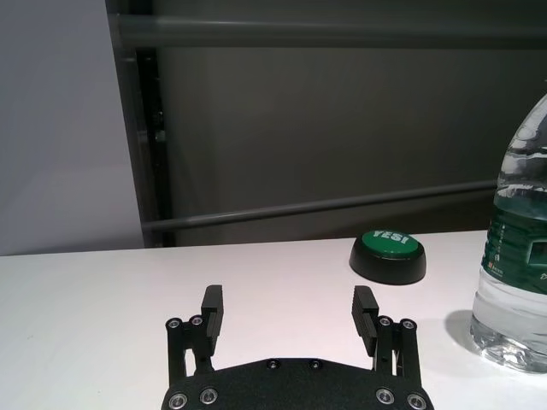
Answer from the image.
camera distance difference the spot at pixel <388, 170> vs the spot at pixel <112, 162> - 507 mm
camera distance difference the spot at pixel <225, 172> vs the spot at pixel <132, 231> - 366 mm
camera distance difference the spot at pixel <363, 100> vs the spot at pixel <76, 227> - 402 mm
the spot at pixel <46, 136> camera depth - 407 mm
